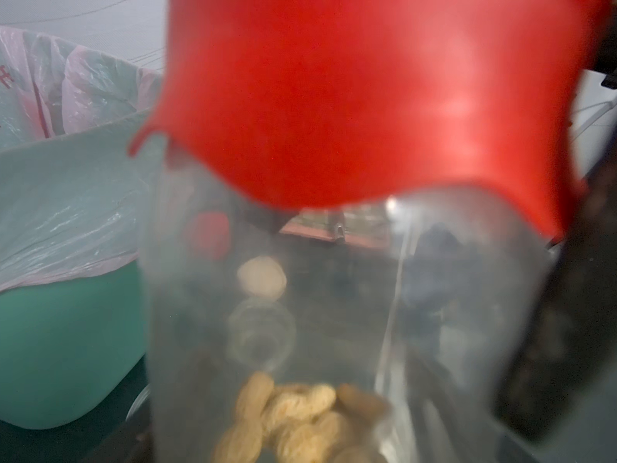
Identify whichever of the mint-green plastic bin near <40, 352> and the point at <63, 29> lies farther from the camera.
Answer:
the point at <63, 29>
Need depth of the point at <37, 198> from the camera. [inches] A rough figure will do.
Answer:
5 inches
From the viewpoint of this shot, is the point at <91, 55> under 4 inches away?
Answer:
no
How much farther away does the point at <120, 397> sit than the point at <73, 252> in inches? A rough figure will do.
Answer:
5 inches
